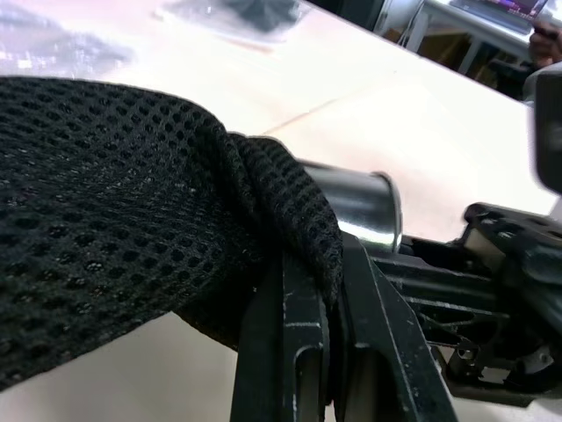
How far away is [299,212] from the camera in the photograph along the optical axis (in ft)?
0.248

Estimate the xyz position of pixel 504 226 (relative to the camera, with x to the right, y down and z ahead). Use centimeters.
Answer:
(7.3, 0.5, 11.2)

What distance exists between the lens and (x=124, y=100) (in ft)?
0.308

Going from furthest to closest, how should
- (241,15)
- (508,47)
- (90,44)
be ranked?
(508,47) → (241,15) → (90,44)

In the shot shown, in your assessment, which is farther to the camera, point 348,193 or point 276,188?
point 348,193

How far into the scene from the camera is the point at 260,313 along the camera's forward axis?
0.201 feet

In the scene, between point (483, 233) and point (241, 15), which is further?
point (241, 15)

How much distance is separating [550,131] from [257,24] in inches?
19.59

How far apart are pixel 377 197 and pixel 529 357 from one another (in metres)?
0.063

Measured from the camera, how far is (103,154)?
0.086 meters

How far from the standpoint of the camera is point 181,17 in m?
0.477

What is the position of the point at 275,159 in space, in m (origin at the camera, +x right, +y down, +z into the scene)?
(-0.001, -0.014, 0.092)

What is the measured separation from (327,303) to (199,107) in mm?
72

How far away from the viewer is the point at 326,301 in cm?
6.4

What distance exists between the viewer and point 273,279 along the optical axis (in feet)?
0.227

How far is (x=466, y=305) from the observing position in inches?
3.63

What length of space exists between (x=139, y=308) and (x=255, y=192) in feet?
0.122

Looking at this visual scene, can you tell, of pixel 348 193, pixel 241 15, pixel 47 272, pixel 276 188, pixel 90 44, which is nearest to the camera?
pixel 47 272

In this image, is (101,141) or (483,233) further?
(483,233)

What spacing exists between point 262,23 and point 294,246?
52.0 centimetres

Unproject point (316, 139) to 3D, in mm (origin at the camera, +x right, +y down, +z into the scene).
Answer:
(36, -72, 343)

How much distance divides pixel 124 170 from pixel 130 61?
0.332 m

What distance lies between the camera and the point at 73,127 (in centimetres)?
8.4
